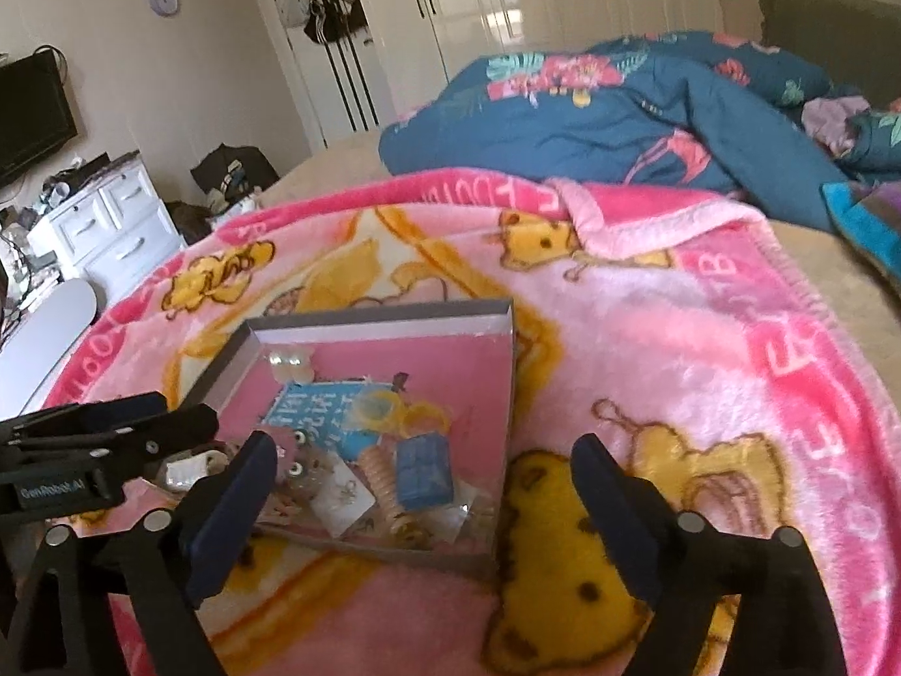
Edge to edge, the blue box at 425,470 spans 3.4 cm.
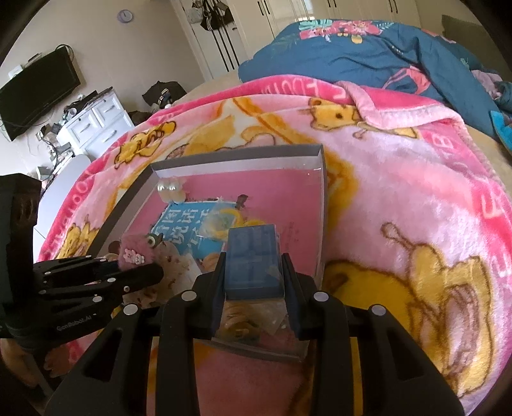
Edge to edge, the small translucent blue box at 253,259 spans 3.0 cm.
